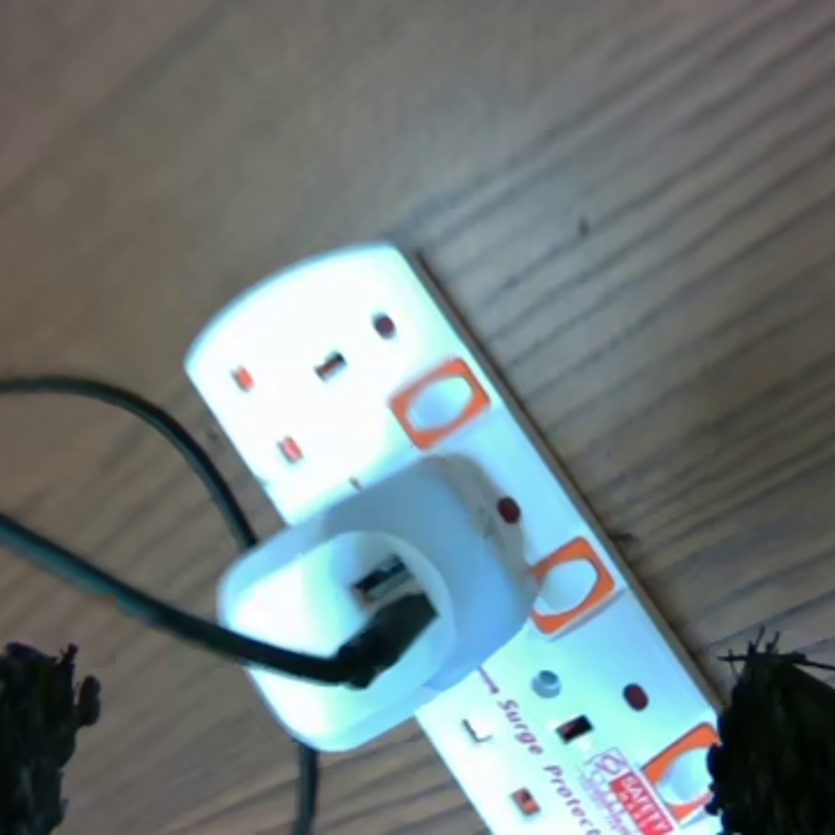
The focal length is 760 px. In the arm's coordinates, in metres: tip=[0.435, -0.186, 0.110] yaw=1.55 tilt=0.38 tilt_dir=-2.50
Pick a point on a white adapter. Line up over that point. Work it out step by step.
White adapter: pixel (409, 536)
Spot straight below the gripper: (480, 545)
Error right in the image ~ -0.014 m
Error up in the image ~ 0.002 m
Image right, in the arm's axes = (cos(yaw), sin(yaw)) = (cos(1.55), sin(1.55)) = (0.021, 1.000)
Image up, in the arm's axes = (-sin(yaw), cos(yaw)) = (-1.000, 0.021)
Move = error right * image right + error up * image up = -0.014 * (0.021, 1.000) + 0.002 * (-1.000, 0.021) = (-0.002, -0.014) m
New position = tip + move = (0.435, -0.186) + (-0.002, -0.014) = (0.433, -0.200) m
Length of the move = sqrt((-0.002)**2 + (-0.014)**2) = 0.014 m
Lined up to begin with (within 0.02 m)? 0.014 < 0.02, so yes
